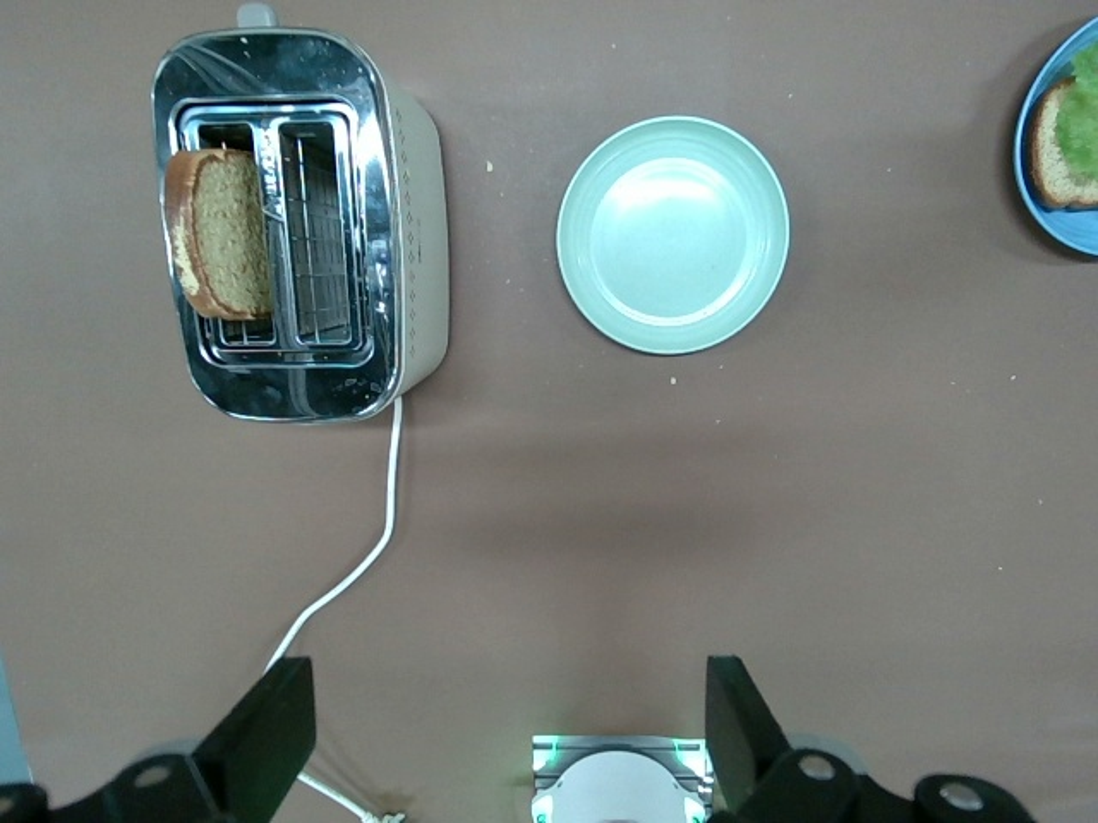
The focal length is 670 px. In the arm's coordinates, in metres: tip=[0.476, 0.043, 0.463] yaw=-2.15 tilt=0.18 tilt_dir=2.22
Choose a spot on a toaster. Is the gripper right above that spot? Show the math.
Toaster: pixel (345, 146)
Where the gripper would land: (573, 356)
Gap right in the picture ≈ -0.133 m
Gap up in the picture ≈ 0.164 m
Picture right, in the arm's axes = (cos(yaw), sin(yaw)) = (cos(-2.15), sin(-2.15)) = (-0.547, -0.837)
Picture up, in the arm's axes = (-sin(yaw), cos(yaw)) = (0.837, -0.547)
Move = gap right * picture right + gap up * picture up = -0.133 * (-0.547, -0.837) + 0.164 * (0.837, -0.547) = (0.210, 0.022) m
Goal = tip + move = (0.476, 0.043) + (0.210, 0.022) = (0.686, 0.065) m
Length of the move = sqrt(0.210^2 + 0.022^2) = 0.211 m
Lined up (within 0.02 m)? 0.211 >= 0.02, so no
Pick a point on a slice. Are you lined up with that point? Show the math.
Slice: pixel (211, 184)
Where the gripper would land: (573, 356)
Gap right in the picture ≈ -0.209 m
Gap up in the picture ≈ 0.142 m
Picture right, in the arm's axes = (cos(yaw), sin(yaw)) = (cos(-2.15), sin(-2.15)) = (-0.547, -0.837)
Picture up, in the arm's axes = (-sin(yaw), cos(yaw)) = (0.837, -0.547)
Move = gap right * picture right + gap up * picture up = -0.209 * (-0.547, -0.837) + 0.142 * (0.837, -0.547) = (0.233, 0.097) m
Goal = tip + move = (0.476, 0.043) + (0.233, 0.097) = (0.709, 0.140) m
Length of the move = sqrt(0.233^2 + 0.097^2) = 0.252 m
Lined up (within 0.02 m)? 0.252 >= 0.02, so no
